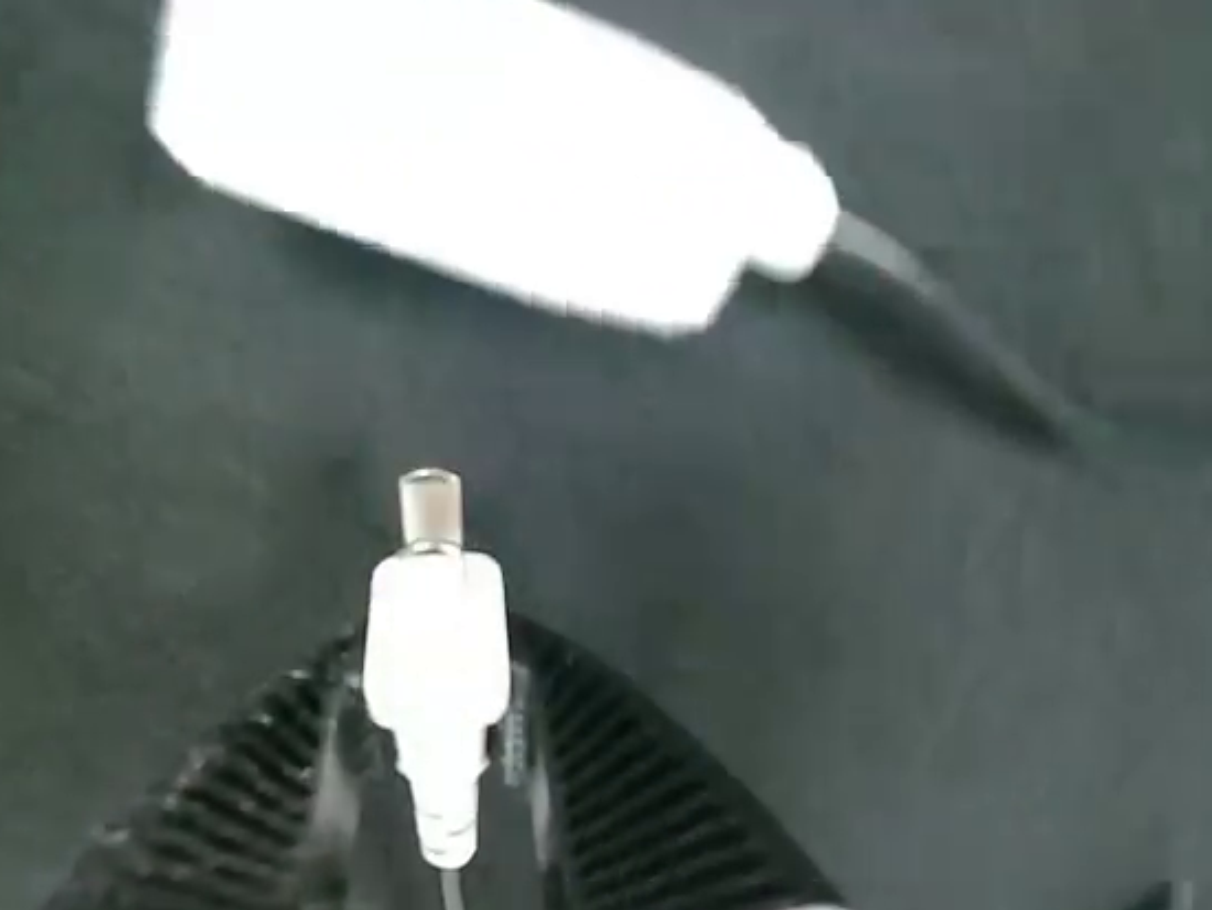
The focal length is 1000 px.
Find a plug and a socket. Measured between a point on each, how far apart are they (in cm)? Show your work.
Plug: at (433, 640), depth ≈ 11.3 cm
Socket: at (490, 168), depth ≈ 9.2 cm
Difference in the image plane ≈ 4.6 cm
Depth difference = 11.3 - 9.2 = 2.1 cm
Distance = sqrt(difference in the image plane^2 + depth difference^2) = sqrt(4.6^2 + 2.1^2) = 5.1 cm
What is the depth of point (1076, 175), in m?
0.11
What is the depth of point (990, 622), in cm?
13.9
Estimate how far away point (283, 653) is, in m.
0.14
